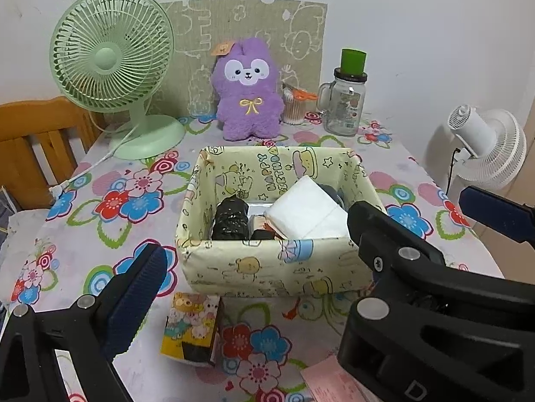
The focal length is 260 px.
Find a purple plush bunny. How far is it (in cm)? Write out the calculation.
Pixel: (249, 91)
Endpoints: (217, 94), (278, 85)
Span in pixels = √((278 − 217)² + (94 − 85)²) = 62 px
Physical span ≈ 12.7 cm
Depth = focal length × physical span ÷ span in pixels = 260 × 12.7 ÷ 62 = 53.3 cm
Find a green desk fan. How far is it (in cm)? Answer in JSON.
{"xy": [115, 74], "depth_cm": 33.4}
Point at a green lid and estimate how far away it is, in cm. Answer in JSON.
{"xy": [353, 63], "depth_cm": 48.0}
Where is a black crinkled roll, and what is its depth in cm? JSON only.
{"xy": [229, 225], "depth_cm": 30.4}
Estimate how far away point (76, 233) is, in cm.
30.8
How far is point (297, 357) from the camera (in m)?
0.209
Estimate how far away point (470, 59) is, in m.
0.621
